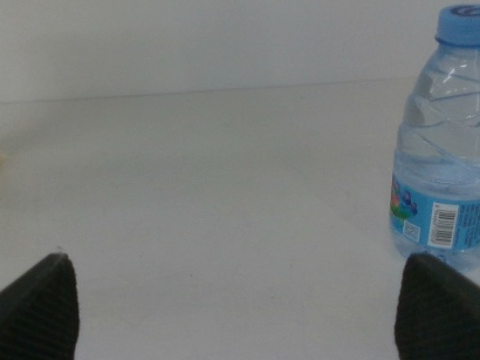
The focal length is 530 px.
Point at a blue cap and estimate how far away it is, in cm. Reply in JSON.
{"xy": [468, 21], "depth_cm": 27.1}
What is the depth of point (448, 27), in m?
0.276
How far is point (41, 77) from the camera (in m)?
0.655
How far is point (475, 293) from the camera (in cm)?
9.5
